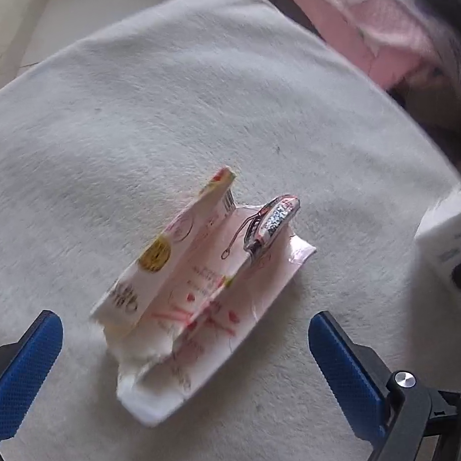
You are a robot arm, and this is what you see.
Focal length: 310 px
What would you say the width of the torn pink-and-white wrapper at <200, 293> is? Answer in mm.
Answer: 53 millimeters
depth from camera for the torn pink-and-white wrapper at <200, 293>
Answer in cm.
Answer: 11.1 centimeters
